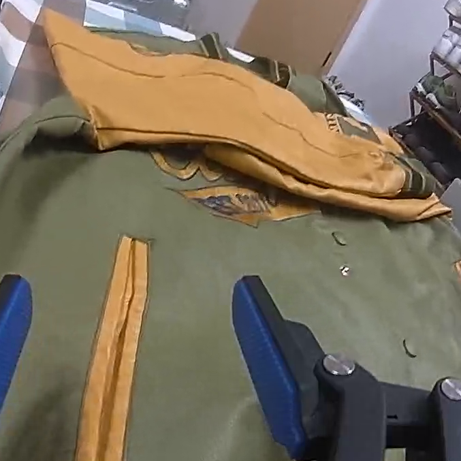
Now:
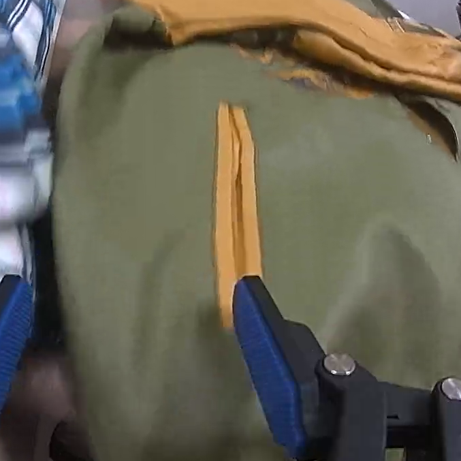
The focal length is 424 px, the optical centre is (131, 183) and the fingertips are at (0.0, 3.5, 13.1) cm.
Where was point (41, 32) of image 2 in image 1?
out of view
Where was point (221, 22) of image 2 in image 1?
[149, 134]
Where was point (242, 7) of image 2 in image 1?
[176, 113]
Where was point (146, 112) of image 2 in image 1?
[52, 242]
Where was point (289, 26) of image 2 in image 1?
[216, 143]
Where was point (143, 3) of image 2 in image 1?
[78, 97]
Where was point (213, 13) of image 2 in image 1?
[144, 121]
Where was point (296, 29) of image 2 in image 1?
[223, 146]
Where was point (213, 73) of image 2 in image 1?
[127, 194]
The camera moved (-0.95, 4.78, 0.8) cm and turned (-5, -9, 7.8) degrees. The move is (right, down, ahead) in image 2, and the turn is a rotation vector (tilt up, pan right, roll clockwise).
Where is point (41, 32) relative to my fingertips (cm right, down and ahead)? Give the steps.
Same point in image 1: out of view, so can't triangulate
Depth ≈ 19.6 cm
Right of the camera ≈ -4.4 cm
Down from the camera ≈ -7.4 cm
Offset = (right, down, depth) - fingertips = (-4.4, -7.4, 19.6) - (0.0, 3.5, 13.1) = (-4.4, -10.9, 6.5) cm
Between the fingers? no
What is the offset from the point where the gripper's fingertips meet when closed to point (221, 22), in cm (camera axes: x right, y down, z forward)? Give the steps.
Same point in image 1: (149, 134)
Lens distortion: too large to triangulate
Depth ≈ 28.3 cm
Right of the camera ≈ 6.4 cm
Down from the camera ≈ -11.5 cm
Offset = (right, down, depth) - fingertips = (6.4, -11.5, 28.3) - (0.0, 3.5, 13.1) = (6.4, -15.0, 15.2) cm
Between the fingers? no
